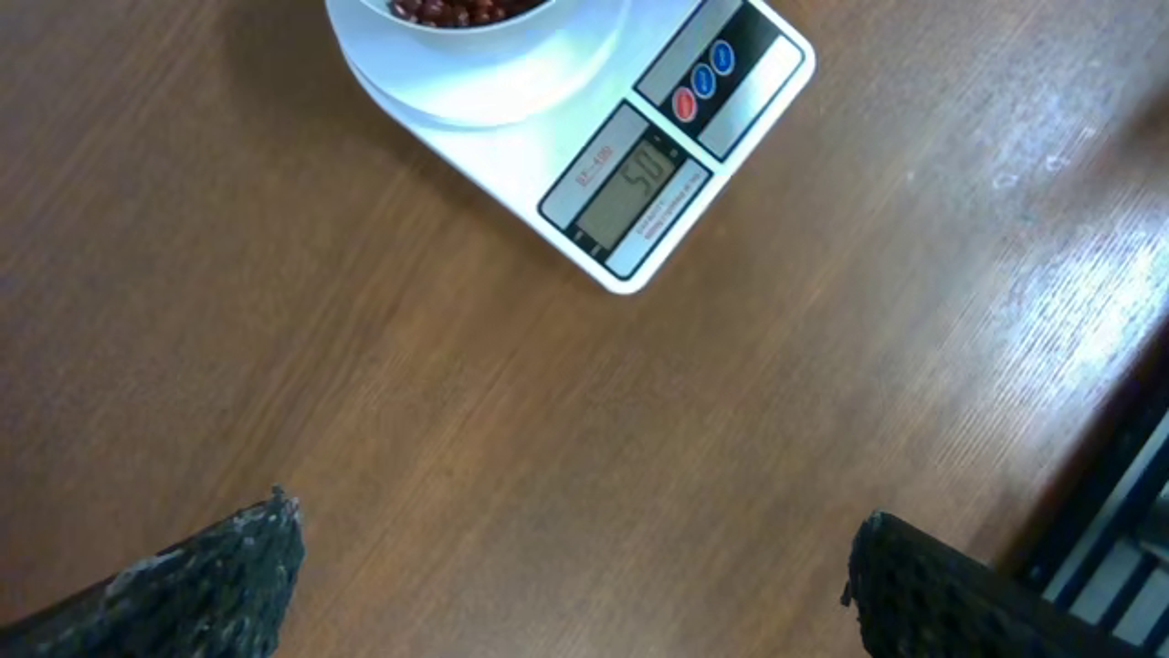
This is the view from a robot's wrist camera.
How long does the display at (643, 174) measure from end to end (centimetres)? Round it. Tell me briefly. The object referred to as the display at (643, 174) is roughly 5 cm long.
Confirm or deny: the display at (643, 174) is wider than 0.9 cm. Return a boolean. true
What's the depth of the scale at (603, 110) in this frame (centimetres)? Round it. Tell me briefly. In this image, the depth of the scale at (603, 110) is roughly 28 cm.
